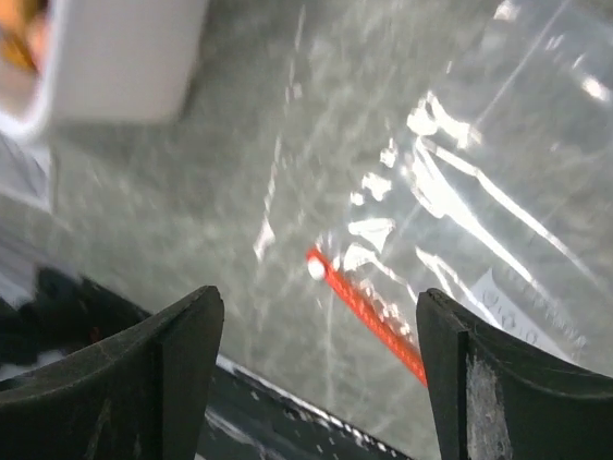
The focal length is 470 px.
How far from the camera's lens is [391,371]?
0.365 meters

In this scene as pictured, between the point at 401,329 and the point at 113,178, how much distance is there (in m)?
0.362

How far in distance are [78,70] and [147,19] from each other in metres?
0.071

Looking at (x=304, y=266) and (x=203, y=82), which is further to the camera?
(x=203, y=82)

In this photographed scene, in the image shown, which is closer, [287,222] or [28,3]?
[287,222]

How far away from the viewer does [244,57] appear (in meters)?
0.420

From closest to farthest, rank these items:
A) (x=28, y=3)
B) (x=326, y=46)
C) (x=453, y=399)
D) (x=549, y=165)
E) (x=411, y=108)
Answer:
(x=453, y=399)
(x=549, y=165)
(x=411, y=108)
(x=326, y=46)
(x=28, y=3)

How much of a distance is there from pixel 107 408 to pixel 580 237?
292 mm

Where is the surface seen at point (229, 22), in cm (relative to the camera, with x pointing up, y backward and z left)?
(18.4, -42.6, 6.8)

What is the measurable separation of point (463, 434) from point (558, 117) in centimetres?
25.8

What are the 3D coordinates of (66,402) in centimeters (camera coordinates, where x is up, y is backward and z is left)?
(-2.3, -6.5, 3.2)

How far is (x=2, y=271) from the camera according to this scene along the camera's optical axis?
0.695 meters

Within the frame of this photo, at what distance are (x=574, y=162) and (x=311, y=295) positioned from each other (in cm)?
22.3

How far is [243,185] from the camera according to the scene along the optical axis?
0.433 metres

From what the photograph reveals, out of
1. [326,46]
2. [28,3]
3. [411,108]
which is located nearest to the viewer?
[411,108]

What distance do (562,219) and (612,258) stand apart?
0.037m

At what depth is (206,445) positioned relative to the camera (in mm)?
482

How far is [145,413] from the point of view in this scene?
8.9cm

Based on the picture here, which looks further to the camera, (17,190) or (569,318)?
(17,190)

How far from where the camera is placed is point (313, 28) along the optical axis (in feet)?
1.243

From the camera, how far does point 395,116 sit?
1.134 ft

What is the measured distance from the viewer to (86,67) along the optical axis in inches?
13.84

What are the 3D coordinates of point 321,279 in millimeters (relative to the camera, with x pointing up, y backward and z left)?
(-41, -394, -13)
